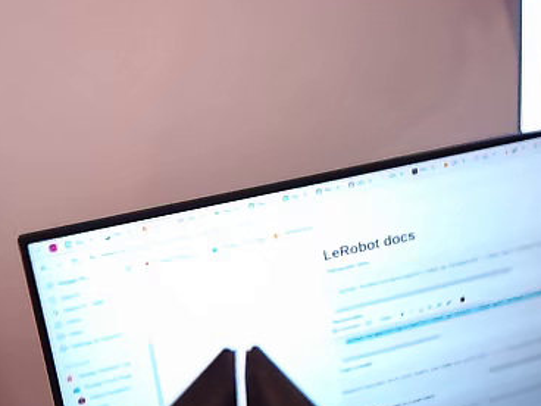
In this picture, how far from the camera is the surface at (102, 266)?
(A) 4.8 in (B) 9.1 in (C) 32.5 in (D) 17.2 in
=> (D) 17.2 in
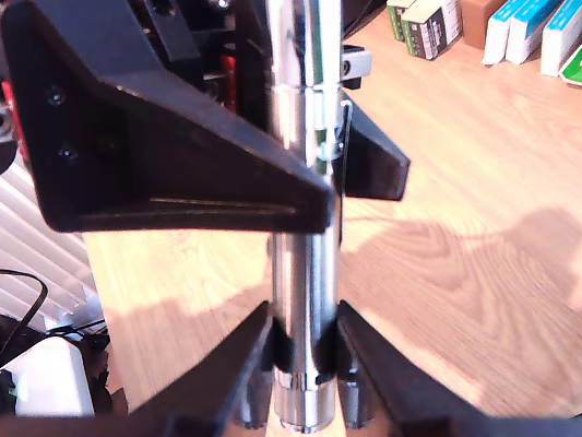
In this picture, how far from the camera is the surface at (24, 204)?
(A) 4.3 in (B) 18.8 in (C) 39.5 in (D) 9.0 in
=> (C) 39.5 in
